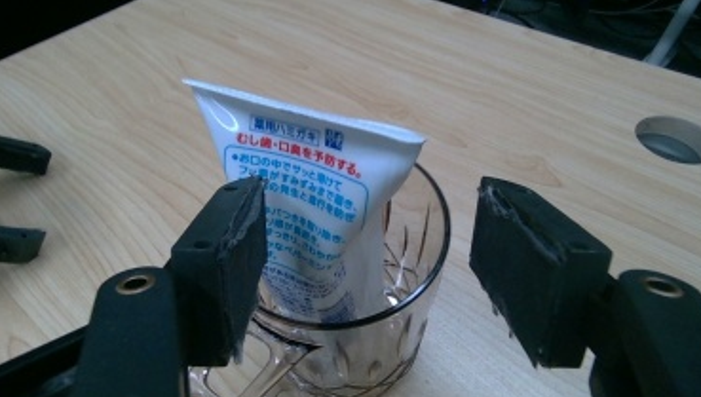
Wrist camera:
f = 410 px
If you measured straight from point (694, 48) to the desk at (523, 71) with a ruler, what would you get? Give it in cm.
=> The direct distance between point (694, 48) and the desk at (523, 71) works out to 163.9 centimetres.
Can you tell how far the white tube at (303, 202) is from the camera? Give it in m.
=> The camera sees the white tube at (303, 202) at a depth of 0.102 metres.
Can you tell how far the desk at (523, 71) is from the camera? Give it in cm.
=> Relative to the camera, the desk at (523, 71) sits at a depth of 35.2 centimetres.
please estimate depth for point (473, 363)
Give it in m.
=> The z-distance from the camera to point (473, 363) is 0.203 metres.
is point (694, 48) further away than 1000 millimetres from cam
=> Yes
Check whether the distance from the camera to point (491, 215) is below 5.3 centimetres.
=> No
